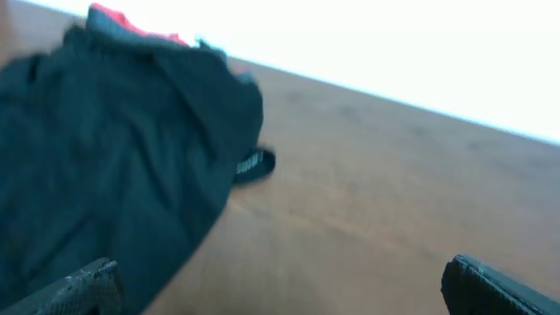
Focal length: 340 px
- depth of the black garment seen at x=100, y=138
[meters]
= 0.288
- In this wrist-cam shot, is the black garment seen at x=100, y=138 on the left or the right side of the fingers?
= left
